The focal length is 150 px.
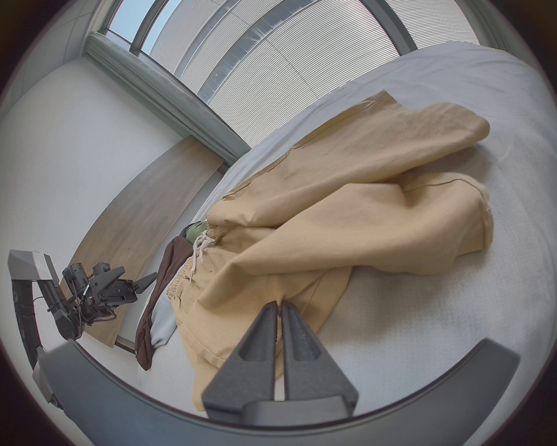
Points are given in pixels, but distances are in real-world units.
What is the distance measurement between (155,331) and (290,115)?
1320 millimetres

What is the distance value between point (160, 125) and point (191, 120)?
13.11 inches

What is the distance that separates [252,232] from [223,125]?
1.209 meters

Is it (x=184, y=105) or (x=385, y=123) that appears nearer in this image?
(x=385, y=123)

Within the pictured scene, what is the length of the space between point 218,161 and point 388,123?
4.306 ft

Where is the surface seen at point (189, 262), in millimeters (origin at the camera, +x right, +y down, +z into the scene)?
(-185, 82, 283)

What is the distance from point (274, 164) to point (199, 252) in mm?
247

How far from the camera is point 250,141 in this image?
1172 mm

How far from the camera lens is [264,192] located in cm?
27.0

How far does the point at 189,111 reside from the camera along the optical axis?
0.881m

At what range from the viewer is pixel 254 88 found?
2.783 ft

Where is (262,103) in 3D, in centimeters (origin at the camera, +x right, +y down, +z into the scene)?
(-11.7, -87.6, 92.6)

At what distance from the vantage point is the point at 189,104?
0.845 m

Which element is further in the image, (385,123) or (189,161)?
(189,161)

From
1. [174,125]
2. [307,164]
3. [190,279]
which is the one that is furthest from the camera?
[174,125]

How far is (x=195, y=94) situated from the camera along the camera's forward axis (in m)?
0.916

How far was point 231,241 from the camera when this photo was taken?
0.225 m

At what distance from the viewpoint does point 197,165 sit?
1048 millimetres

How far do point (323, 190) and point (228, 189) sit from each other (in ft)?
1.755

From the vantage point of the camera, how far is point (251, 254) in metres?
0.086

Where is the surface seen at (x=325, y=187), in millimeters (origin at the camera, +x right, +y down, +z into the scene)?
(36, -27, 110)

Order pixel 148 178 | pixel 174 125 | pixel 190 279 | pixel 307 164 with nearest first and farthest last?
pixel 307 164, pixel 190 279, pixel 148 178, pixel 174 125

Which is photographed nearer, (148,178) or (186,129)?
(148,178)
